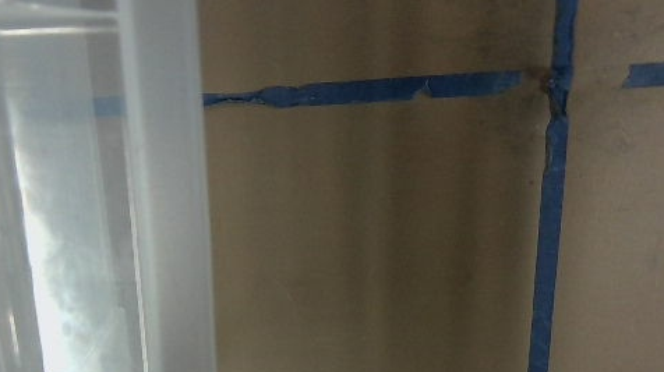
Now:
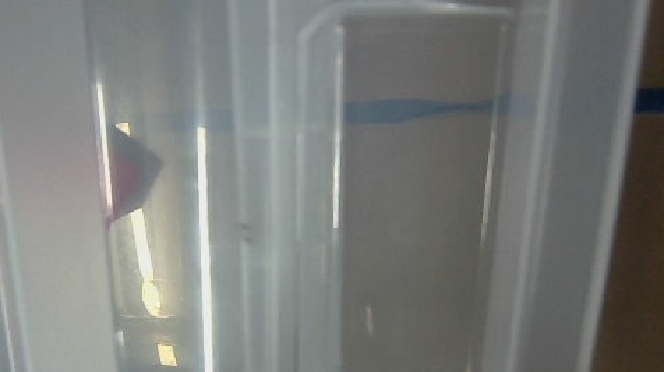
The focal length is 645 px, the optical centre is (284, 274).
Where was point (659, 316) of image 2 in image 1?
[424, 284]
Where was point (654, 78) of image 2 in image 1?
[397, 68]
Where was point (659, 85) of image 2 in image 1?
[401, 75]
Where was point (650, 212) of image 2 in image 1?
[406, 190]
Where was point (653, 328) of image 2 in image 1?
[420, 295]
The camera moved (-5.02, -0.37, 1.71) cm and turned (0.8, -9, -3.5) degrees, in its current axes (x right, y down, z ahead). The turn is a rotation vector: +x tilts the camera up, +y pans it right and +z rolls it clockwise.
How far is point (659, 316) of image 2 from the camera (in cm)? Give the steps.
Same point in image 1: (424, 284)
Lens distortion: small
With the camera's turn undone = (424, 284) rotated by (-0.8, 9, 3.5) degrees = (534, 306)
Disparity in x = 534 - 659 = -125 px
Pixels from centre = 534 - 284 = 250 px
Depth = (focal length * move right - pixels from centre * move ahead) / disparity = (645 * (-5.02) - 250 * 1.71) / (-125) = (-3237.9 - 427.5) / (-125) = -3665.4 / (-125) = 29.3 cm
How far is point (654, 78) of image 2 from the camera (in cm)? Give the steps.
Same point in image 1: (397, 68)
Lens distortion: small
With the camera's turn undone = (397, 68) rotated by (-0.8, 9, 3.5) degrees = (517, 80)
Disparity in x = 517 - 654 = -137 px
Pixels from centre = 517 - 284 = 233 px
Depth = (focal length * move right - pixels from centre * move ahead) / disparity = (645 * (-5.02) - 233 * 1.71) / (-137) = (-3237.9 - 398.43) / (-137) = -3636.33 / (-137) = 26.5 cm
